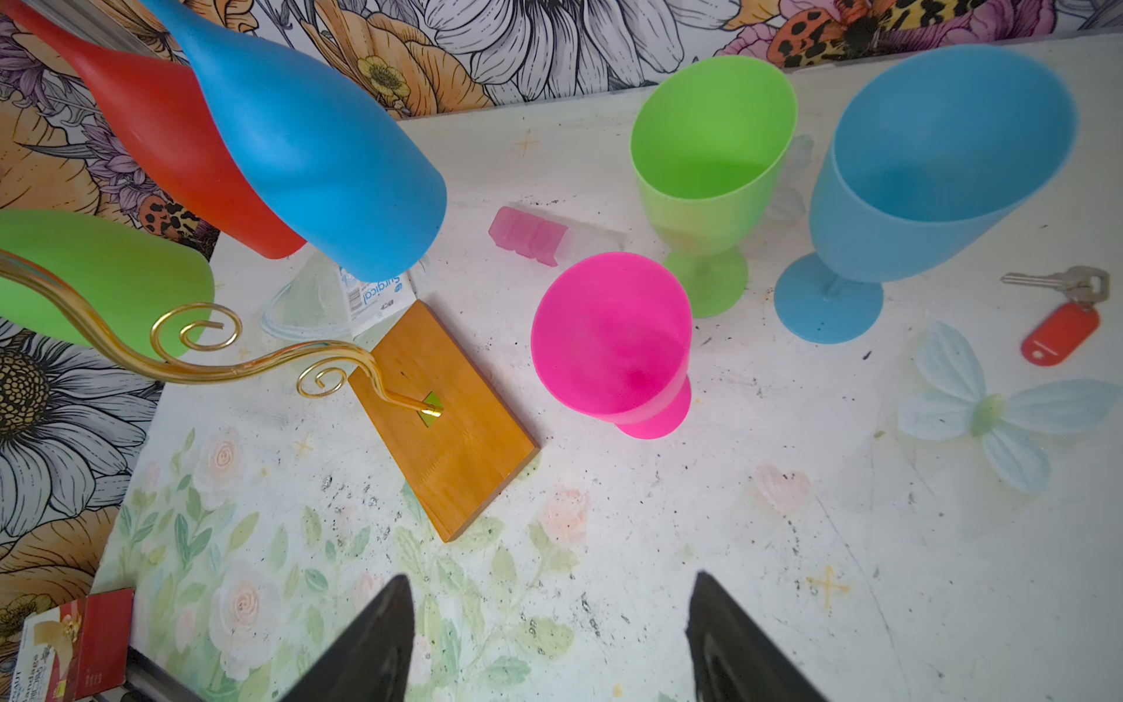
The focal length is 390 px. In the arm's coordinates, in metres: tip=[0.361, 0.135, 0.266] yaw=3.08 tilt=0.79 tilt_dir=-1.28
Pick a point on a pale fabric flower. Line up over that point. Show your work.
Pale fabric flower: at (989, 406)
Going straight down, the gripper lands at: (656, 515)
Error right in the picture ≈ 0.230 m
Error up in the picture ≈ 0.073 m
Picture right, in the arm's axes = (cos(yaw), sin(yaw)) = (cos(3.08), sin(3.08)) = (-0.998, 0.062)
Picture up, in the arm's axes = (-sin(yaw), cos(yaw)) = (-0.062, -0.998)
Move = error right × picture right + error up × picture up = 0.230 × (-0.998, 0.062) + 0.073 × (-0.062, -0.998) = (-0.234, -0.059) m
Goal = tip + move = (0.361, 0.135) + (-0.234, -0.059) = (0.127, 0.076) m
Length of the move = √((-0.234)² + (-0.059)²) = 0.241 m
Lined up before the move (within 0.02 m)? 0.241 ≥ 0.02, so no
